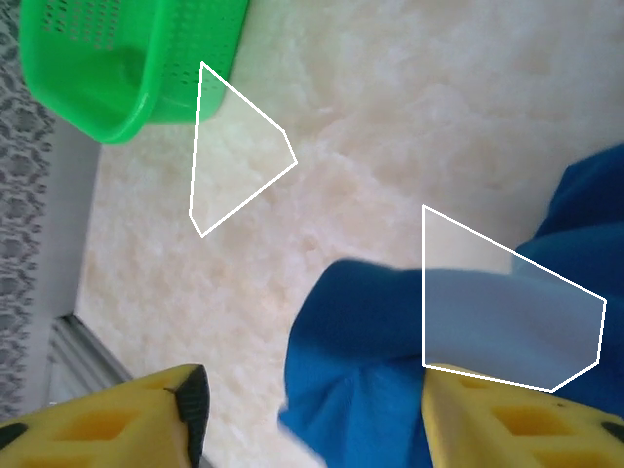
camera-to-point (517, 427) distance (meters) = 0.072
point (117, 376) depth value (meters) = 0.509
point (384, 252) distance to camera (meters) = 0.274
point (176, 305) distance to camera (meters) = 0.421
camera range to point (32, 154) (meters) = 0.508
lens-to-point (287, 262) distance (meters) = 0.327
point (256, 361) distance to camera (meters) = 0.352
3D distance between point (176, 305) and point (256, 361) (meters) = 0.126
